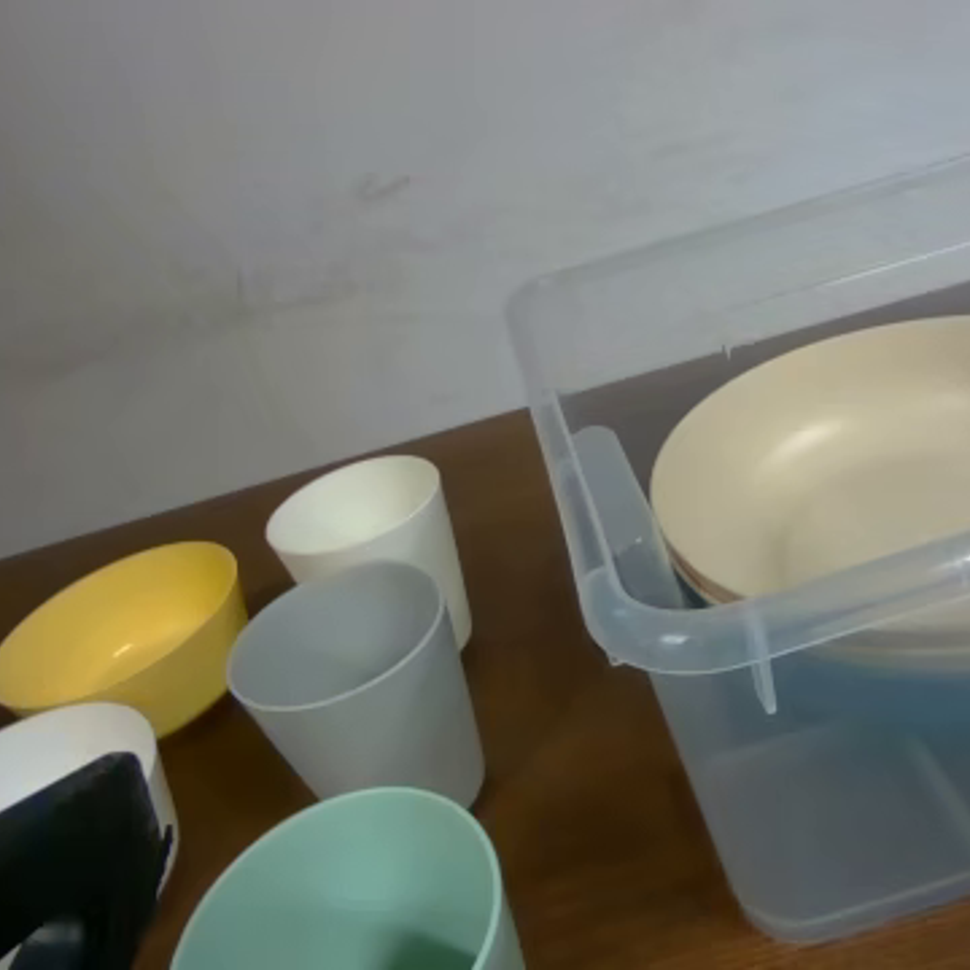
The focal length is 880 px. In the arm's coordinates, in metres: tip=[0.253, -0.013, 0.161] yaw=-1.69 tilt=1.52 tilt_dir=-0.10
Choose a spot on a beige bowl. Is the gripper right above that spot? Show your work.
Beige bowl: at (920, 429)
Going straight down, the gripper lands: below the picture
Offset right in the picture ≈ 0.124 m
Offset up in the picture ≈ 0.292 m
Picture right, in the arm's axes = (cos(yaw), sin(yaw)) = (cos(-1.69), sin(-1.69)) = (-0.119, -0.993)
Picture up, in the arm's axes = (-sin(yaw), cos(yaw)) = (0.993, -0.119)
Move = offset right × picture right + offset up × picture up = 0.124 × (-0.119, -0.993) + 0.292 × (0.993, -0.119) = (0.275, -0.158) m
New position = tip + move = (0.253, -0.013) + (0.275, -0.158) = (0.528, -0.171) m
Length of the move = √(0.275² + (-0.158)²) = 0.317 m
Lined up (within 0.02 m)? 0.317 ≥ 0.02, so no
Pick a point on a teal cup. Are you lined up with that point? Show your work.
Teal cup: at (362, 890)
Going straight down, the gripper lands: below the picture
Offset right in the picture ≈ -0.089 m
Offset up in the picture ≈ 0.084 m
Picture right, in the arm's axes = (cos(yaw), sin(yaw)) = (cos(-1.69), sin(-1.69)) = (-0.119, -0.993)
Picture up, in the arm's axes = (-sin(yaw), cos(yaw)) = (0.993, -0.119)
Move = offset right × picture right + offset up × picture up = -0.089 × (-0.119, -0.993) + 0.084 × (0.993, -0.119) = (0.094, 0.078) m
New position = tip + move = (0.253, -0.013) + (0.094, 0.078) = (0.347, 0.065) m
Length of the move = √(0.094² + 0.078²) = 0.122 m
Lined up (within 0.02 m)? 0.122 ≥ 0.02, so no
